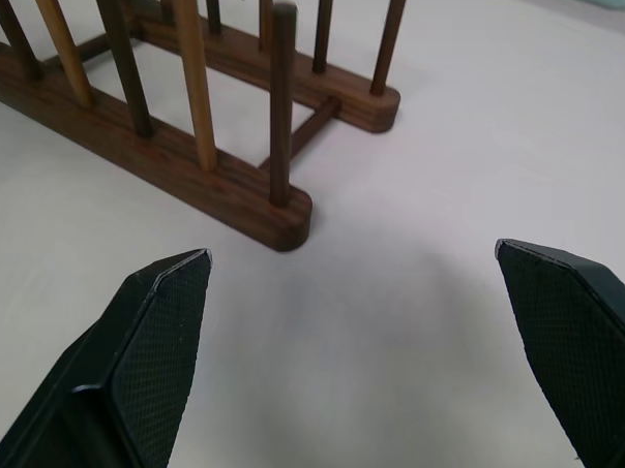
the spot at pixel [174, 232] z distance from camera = 16.8 centimeters
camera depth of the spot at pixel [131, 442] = 6.2 centimeters
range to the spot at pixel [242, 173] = 17.2 centimeters
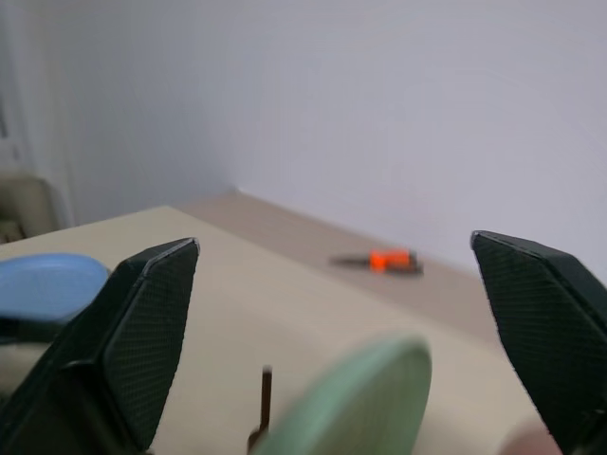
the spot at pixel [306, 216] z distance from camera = 84.6 centimeters
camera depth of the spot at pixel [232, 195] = 96.1 centimeters
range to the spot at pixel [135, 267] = 7.2 centimeters
